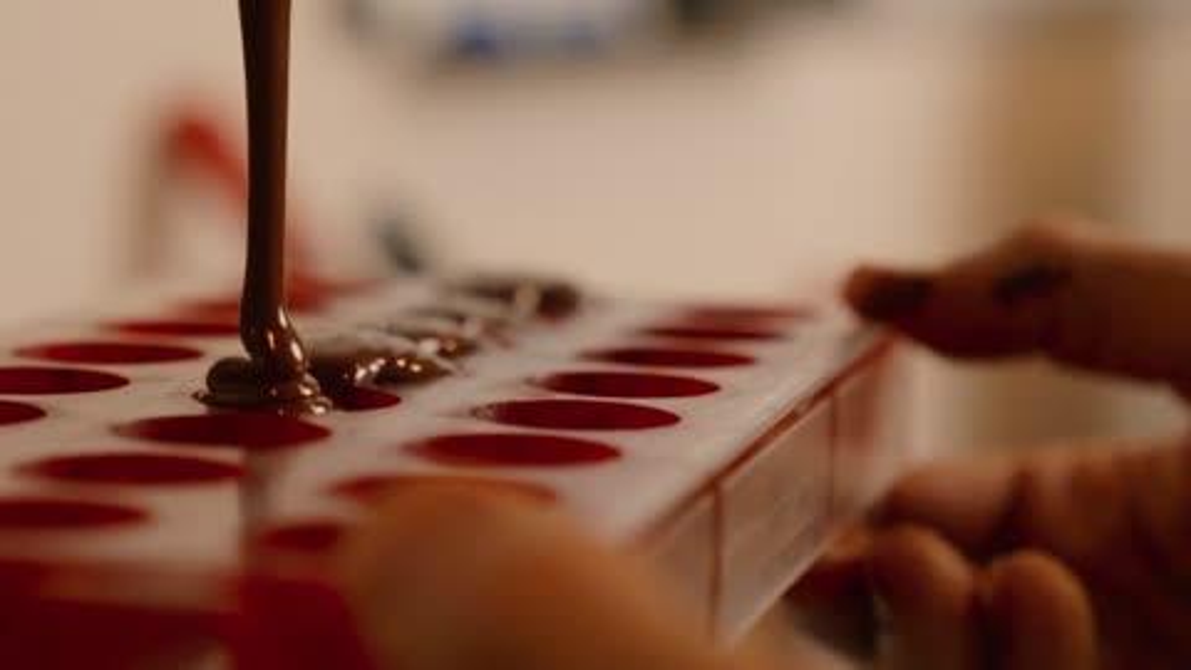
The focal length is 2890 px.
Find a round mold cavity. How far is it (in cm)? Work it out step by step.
Position in the image: (437, 480)
Opposite edges: (331, 487), (557, 495)
Size in the image = sqrt((557 - 331)^2 + (495 - 487)^2) = 226 px
Actual size ≈ 2.9 cm
Distance = focal length * actual size / size in the image = 2890 * 2.9 / 226 = 37.1 cm
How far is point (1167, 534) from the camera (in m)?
0.531
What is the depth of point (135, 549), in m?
0.345
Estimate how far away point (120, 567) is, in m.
0.340
